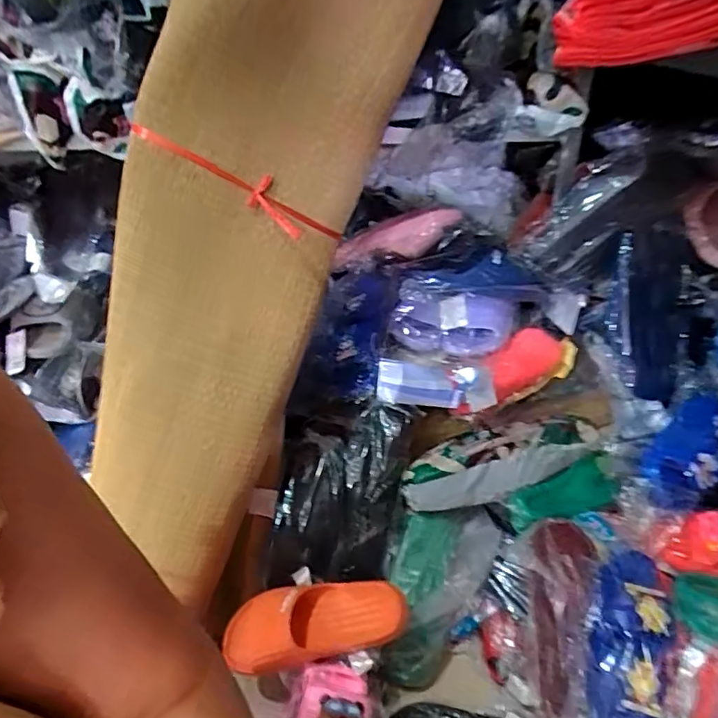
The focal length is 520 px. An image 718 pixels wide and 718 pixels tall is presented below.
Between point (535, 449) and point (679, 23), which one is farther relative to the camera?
point (535, 449)

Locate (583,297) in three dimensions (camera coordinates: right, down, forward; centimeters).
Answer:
(43.9, -12.1, 102.4)

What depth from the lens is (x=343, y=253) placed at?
36.75 inches

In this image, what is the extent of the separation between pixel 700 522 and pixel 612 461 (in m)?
0.17

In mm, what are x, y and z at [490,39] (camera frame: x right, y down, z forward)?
(186, -452, 748)

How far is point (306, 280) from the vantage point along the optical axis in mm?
689

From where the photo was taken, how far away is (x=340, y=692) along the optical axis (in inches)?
25.12

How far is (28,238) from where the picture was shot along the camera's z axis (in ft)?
3.18

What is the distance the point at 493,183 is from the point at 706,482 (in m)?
0.74

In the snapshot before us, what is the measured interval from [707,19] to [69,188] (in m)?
1.12

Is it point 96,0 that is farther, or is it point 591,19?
point 96,0

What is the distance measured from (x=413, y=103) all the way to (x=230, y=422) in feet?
1.77

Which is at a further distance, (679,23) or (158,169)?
(158,169)

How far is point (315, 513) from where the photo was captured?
0.79m

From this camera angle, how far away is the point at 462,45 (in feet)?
2.58

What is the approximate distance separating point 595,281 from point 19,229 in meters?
1.08

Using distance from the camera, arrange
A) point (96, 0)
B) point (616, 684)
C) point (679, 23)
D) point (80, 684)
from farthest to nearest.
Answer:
point (96, 0), point (616, 684), point (679, 23), point (80, 684)

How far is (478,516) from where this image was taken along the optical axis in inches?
34.30

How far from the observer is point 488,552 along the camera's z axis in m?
0.81

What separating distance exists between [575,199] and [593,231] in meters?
0.07

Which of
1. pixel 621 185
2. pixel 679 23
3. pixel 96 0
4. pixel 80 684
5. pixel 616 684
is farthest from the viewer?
pixel 621 185

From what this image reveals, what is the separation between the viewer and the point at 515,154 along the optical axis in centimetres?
137.4

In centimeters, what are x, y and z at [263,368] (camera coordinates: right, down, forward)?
(-12.1, 1.2, 66.0)
